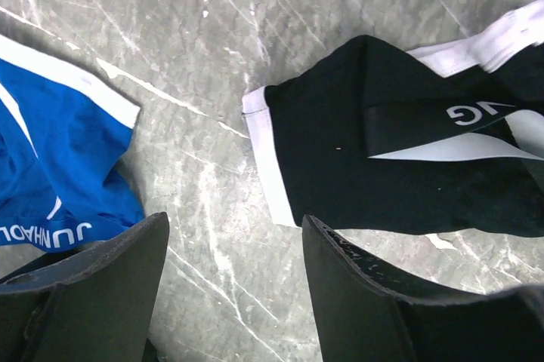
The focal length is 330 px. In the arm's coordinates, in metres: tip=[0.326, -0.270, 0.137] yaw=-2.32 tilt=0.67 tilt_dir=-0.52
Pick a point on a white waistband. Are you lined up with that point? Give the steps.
White waistband: at (530, 24)
Spot straight below the gripper: (266, 172)
Offset right in the picture ≈ 0.128 m
Offset up in the picture ≈ 0.089 m
Picture right, in the arm's axes = (cos(yaw), sin(yaw)) = (cos(-2.32), sin(-2.32)) = (-0.681, -0.732)
Picture up, in the arm's axes = (-sin(yaw), cos(yaw)) = (0.732, -0.681)
Move = offset right × picture right + offset up × picture up = 0.128 × (-0.681, -0.732) + 0.089 × (0.732, -0.681) = (-0.022, -0.154) m
New position = tip + move = (0.326, -0.270) + (-0.022, -0.154) = (0.304, -0.424) m
Length of the move = √((-0.022)² + (-0.154)²) = 0.156 m
Lined up (within 0.02 m)? 0.156 ≥ 0.02, so no
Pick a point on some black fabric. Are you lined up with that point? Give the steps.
Black fabric: at (403, 196)
Spot straight below the gripper: (266, 172)
Offset right in the picture ≈ 0.097 m
Offset up in the picture ≈ -0.008 m
Picture right, in the arm's axes = (cos(yaw), sin(yaw)) = (cos(-2.32), sin(-2.32)) = (-0.681, -0.732)
Picture up, in the arm's axes = (-sin(yaw), cos(yaw)) = (0.732, -0.681)
Move = offset right × picture right + offset up × picture up = 0.097 × (-0.681, -0.732) + (-0.008) × (0.732, -0.681) = (-0.072, -0.066) m
New position = tip + move = (0.326, -0.270) + (-0.072, -0.066) = (0.254, -0.336) m
Length of the move = √((-0.072)² + (-0.066)²) = 0.098 m
Lined up (within 0.02 m)? 0.098 ≥ 0.02, so no
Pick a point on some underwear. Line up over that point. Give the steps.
Underwear: at (31, 124)
Spot straight below the gripper: (266, 172)
Offset right in the picture ≈ -0.201 m
Offset up in the picture ≈ 0.034 m
Picture right, in the arm's axes = (cos(yaw), sin(yaw)) = (cos(-2.32), sin(-2.32)) = (-0.681, -0.732)
Picture up, in the arm's axes = (-sin(yaw), cos(yaw)) = (0.732, -0.681)
Move = offset right × picture right + offset up × picture up = -0.201 × (-0.681, -0.732) + 0.034 × (0.732, -0.681) = (0.162, 0.124) m
New position = tip + move = (0.326, -0.270) + (0.162, 0.124) = (0.488, -0.146) m
Length of the move = √(0.162² + 0.124²) = 0.204 m
Lined up before moving (within 0.02 m)? 0.204 ≥ 0.02, so no
